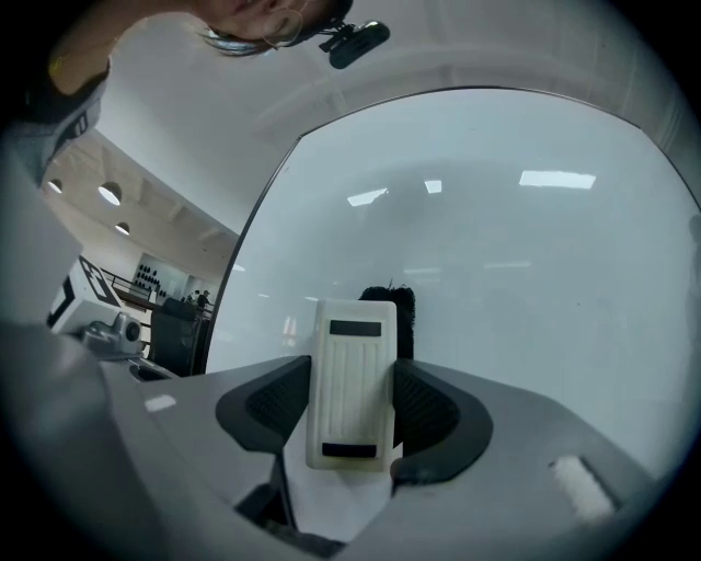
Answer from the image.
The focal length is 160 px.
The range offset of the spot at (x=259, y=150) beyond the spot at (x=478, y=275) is 64 in.
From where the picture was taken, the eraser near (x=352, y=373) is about 3 in away.
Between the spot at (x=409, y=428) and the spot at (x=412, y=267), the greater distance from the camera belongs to the spot at (x=412, y=267).
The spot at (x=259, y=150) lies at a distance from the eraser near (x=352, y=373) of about 108 in.
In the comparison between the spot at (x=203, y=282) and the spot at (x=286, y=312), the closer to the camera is the spot at (x=286, y=312).
